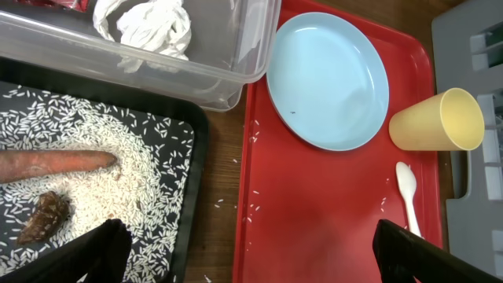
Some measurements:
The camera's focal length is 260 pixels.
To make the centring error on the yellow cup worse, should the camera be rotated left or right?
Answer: left
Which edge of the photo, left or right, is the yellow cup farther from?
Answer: left
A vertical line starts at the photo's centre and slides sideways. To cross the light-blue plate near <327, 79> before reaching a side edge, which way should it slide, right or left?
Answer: right
